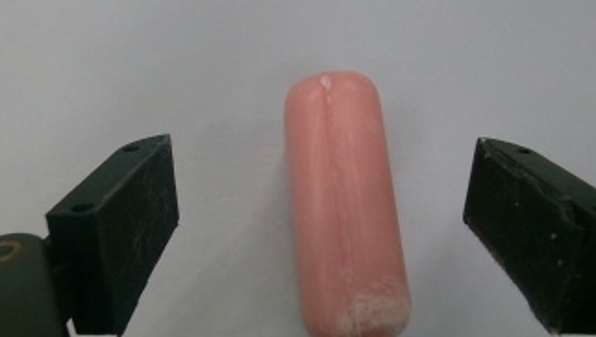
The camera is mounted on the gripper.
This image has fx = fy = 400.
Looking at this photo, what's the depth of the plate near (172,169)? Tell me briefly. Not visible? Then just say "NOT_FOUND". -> NOT_FOUND
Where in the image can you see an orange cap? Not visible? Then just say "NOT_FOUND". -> NOT_FOUND
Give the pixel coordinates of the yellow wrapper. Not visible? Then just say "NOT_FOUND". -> NOT_FOUND
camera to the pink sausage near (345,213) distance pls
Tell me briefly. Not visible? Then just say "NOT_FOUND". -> In this image, the depth of the pink sausage near (345,213) is roughly 4.2 in.
